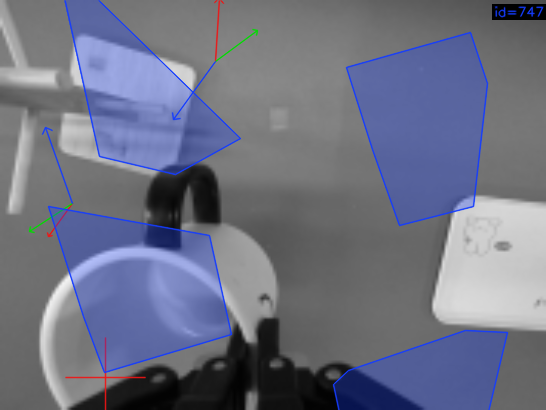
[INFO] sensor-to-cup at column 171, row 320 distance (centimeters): 21
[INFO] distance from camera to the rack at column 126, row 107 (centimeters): 34
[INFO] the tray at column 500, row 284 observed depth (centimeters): 56
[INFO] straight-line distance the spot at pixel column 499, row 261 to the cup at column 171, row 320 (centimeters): 55
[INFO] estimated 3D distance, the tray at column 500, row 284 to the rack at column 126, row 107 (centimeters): 61
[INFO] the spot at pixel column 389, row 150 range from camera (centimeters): 51
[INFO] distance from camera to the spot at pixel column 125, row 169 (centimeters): 50
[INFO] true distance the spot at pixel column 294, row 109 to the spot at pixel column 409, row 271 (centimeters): 32
